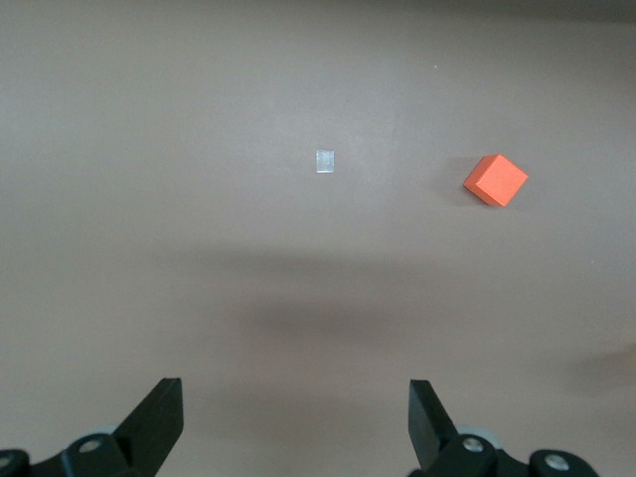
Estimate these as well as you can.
how far is point x=292, y=388 from point x=296, y=402 in real life
(in m) Just the number.
Answer: 0.025
What's the depth of point x=292, y=388 in this frame (m)? Just the number.
Answer: 0.586
Point x=219, y=155 or point x=143, y=452: which one is farther away from the camera?
Answer: point x=219, y=155
How far is the orange-red cube @ x=496, y=181 from me, looking through this camera (m)? Just the number.
Answer: 0.493
Give me the range from the camera to point x=296, y=402. (in m) Just the number.
Answer: 0.590
Report the depth value at point x=329, y=220. (in m) Just the number.
Answer: 0.546
Let me know the depth of point x=398, y=172. (in m) Just the number.
Answer: 0.535
the depth at point x=122, y=375 (m)? Just the number.
Answer: 0.587
